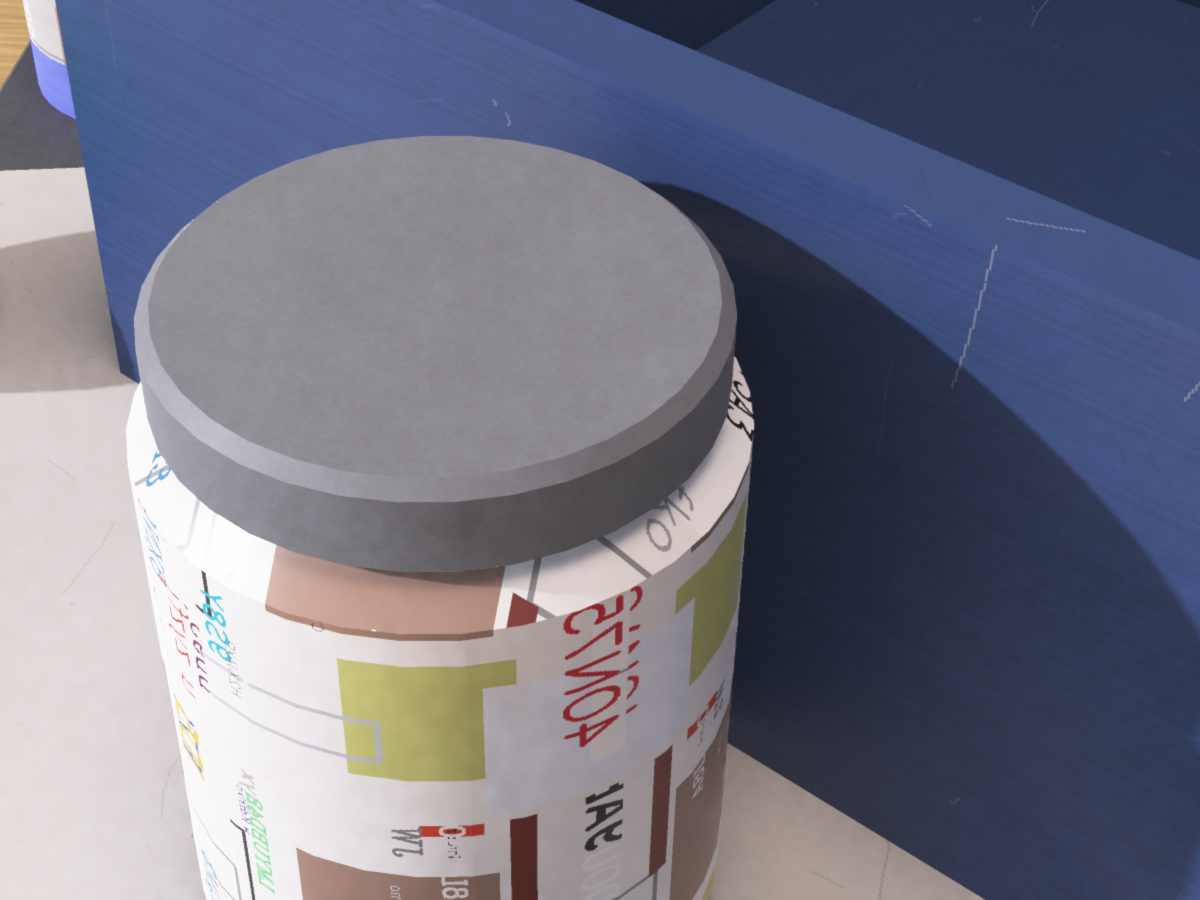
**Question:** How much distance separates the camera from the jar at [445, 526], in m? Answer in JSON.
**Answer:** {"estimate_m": 0.235}

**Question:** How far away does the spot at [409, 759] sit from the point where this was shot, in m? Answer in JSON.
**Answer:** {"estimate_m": 0.256}

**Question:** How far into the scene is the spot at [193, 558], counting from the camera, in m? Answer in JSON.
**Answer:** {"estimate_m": 0.250}

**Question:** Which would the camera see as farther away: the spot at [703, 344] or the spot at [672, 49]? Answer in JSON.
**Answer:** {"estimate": "spot at [672, 49]"}

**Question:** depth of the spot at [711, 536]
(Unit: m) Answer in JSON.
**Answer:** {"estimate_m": 0.258}

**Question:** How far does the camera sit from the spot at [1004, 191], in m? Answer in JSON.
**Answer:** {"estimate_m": 0.269}

